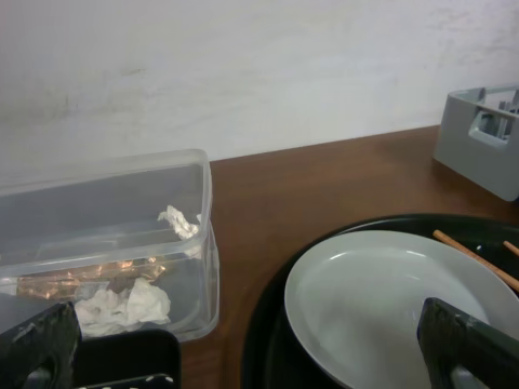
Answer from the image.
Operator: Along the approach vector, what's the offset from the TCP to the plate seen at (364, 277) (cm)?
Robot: 20.1 cm
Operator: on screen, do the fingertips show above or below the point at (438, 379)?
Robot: above
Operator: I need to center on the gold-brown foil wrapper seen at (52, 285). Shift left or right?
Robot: left
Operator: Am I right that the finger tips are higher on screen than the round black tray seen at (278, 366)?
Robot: yes
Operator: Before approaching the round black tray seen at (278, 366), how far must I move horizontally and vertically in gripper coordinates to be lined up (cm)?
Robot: right 2.1 cm, then down 16.4 cm
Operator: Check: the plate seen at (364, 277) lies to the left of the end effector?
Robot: no
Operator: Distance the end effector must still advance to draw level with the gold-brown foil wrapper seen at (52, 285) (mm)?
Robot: 162 mm
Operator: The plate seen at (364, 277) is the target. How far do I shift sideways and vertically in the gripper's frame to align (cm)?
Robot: right 11.1 cm, then down 15.0 cm
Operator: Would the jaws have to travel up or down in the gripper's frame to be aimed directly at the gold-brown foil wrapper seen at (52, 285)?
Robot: down
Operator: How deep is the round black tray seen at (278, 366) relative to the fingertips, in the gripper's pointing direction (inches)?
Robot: 4.4 in
